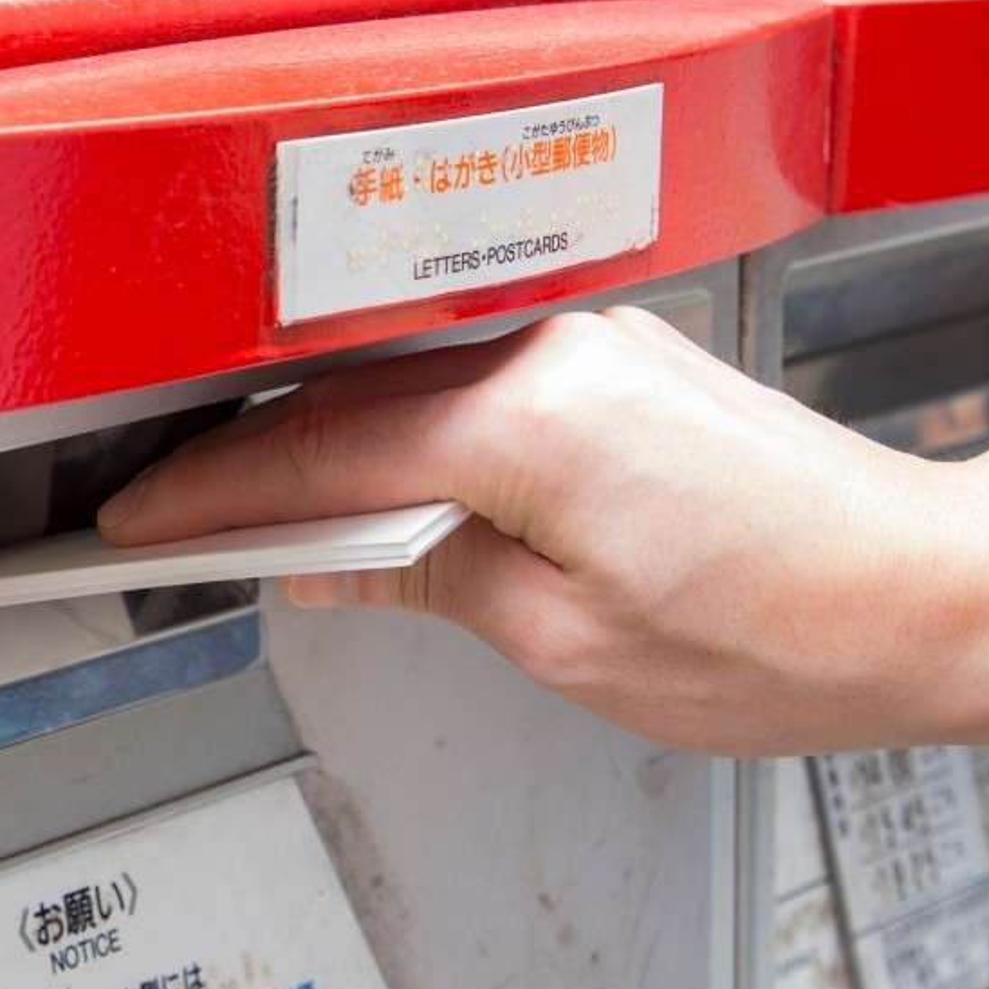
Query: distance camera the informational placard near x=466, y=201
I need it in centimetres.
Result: 97.8 cm.
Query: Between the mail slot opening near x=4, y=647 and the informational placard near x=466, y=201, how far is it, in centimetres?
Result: 20.9 cm.
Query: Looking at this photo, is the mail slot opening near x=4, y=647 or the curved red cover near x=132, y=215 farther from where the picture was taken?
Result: The mail slot opening.
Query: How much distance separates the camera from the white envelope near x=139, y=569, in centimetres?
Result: 98.9 cm.
